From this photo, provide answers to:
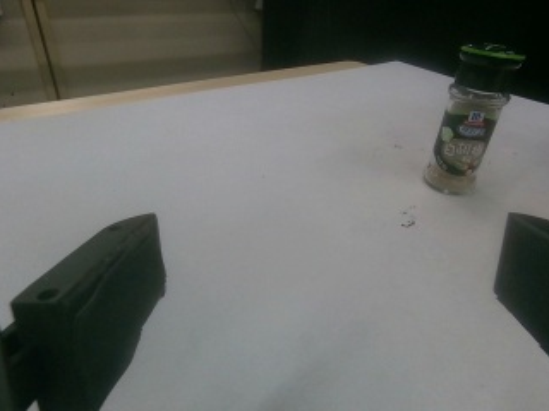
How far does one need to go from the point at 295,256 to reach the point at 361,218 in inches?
2.49

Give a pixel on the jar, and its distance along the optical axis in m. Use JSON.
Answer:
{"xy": [470, 120], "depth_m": 0.262}

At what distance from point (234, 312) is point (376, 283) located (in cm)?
8.1

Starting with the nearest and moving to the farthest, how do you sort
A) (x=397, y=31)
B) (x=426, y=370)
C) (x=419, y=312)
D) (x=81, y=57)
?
(x=426, y=370) → (x=419, y=312) → (x=397, y=31) → (x=81, y=57)

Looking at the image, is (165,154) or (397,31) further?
(397,31)

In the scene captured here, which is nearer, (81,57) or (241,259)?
(241,259)

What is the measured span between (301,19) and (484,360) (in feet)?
4.142

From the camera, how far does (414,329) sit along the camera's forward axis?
0.597 feet

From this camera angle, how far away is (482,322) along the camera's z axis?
0.616 ft

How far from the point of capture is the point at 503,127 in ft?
1.406

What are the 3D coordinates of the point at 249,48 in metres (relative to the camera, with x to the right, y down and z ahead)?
(-0.114, -0.729, 1.735)

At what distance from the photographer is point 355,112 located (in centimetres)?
43.0

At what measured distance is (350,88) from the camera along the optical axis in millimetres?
508

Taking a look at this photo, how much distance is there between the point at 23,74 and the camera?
122.7cm

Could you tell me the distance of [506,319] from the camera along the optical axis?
7.51 inches

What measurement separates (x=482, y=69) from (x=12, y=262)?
12.16 inches

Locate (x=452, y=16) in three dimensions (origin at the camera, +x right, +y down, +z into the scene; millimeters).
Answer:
(357, -381, 727)

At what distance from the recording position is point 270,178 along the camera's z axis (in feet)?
0.960
